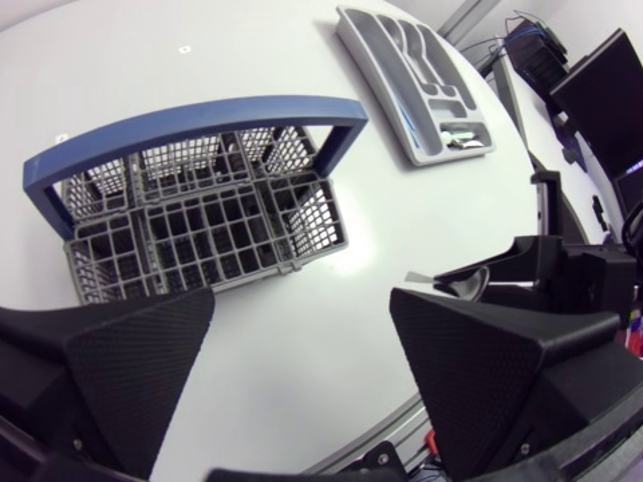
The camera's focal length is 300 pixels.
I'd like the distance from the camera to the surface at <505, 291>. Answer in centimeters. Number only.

18.3

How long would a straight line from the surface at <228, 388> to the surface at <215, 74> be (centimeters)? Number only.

42.5

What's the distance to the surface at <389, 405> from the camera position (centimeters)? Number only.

36.1

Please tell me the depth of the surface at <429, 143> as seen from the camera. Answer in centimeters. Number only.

50.1

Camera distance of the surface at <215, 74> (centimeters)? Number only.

38.3

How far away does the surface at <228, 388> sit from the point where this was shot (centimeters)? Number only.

29.3

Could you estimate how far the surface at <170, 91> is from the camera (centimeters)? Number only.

34.8

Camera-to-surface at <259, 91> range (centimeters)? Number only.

40.4

